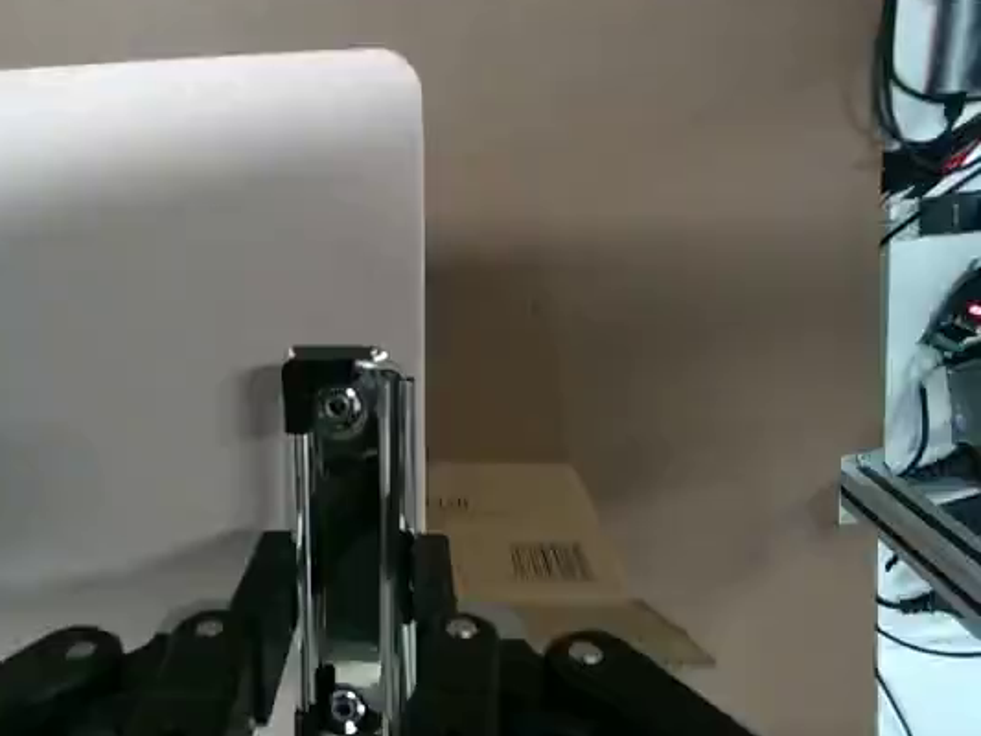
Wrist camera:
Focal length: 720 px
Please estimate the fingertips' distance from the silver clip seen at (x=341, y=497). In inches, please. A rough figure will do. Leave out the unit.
1
